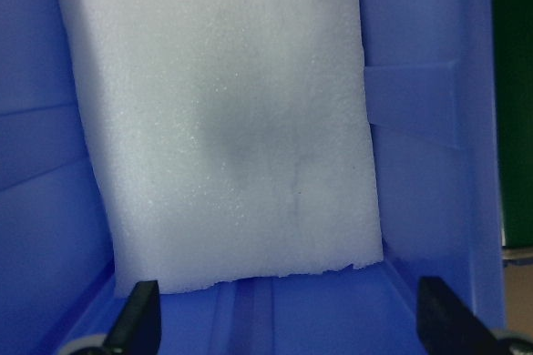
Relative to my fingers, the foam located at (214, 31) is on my left.
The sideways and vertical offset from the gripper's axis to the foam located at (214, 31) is 35 millimetres left and 109 millimetres up.
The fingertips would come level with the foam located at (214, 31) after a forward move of 94 millimetres.
